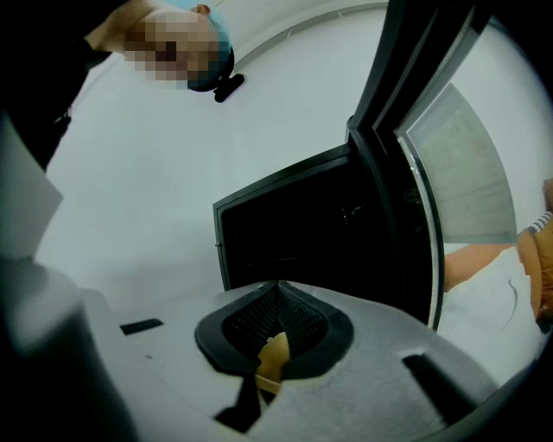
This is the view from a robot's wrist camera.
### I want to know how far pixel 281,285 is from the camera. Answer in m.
About 0.099 m.

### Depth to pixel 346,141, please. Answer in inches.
About 5.3 in.

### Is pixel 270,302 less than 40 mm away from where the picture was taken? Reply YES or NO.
NO.

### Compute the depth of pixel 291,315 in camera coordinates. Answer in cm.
About 8.6 cm.

